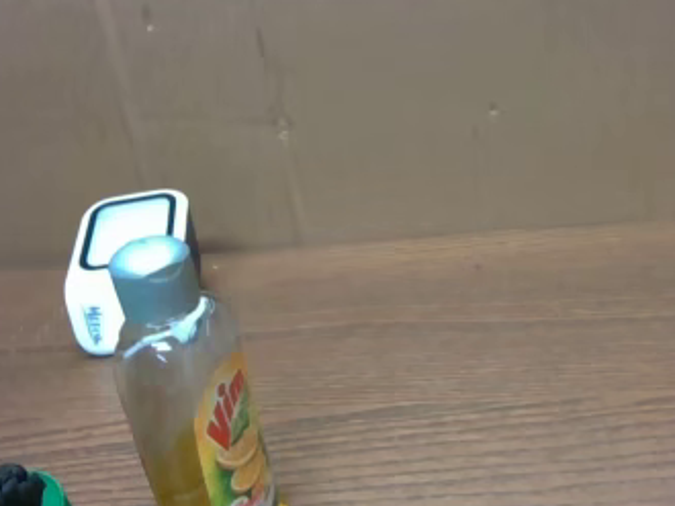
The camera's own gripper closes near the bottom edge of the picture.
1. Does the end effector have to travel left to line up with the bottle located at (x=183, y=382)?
yes
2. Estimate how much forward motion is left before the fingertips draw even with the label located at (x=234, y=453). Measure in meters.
0.148
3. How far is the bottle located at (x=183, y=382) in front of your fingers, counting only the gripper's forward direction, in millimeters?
145
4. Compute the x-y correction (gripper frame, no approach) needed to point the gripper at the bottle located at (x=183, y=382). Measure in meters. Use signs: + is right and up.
-0.082, -0.081
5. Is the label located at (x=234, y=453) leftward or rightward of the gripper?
left
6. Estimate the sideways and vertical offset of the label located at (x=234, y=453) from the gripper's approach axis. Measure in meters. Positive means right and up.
-0.066, -0.119
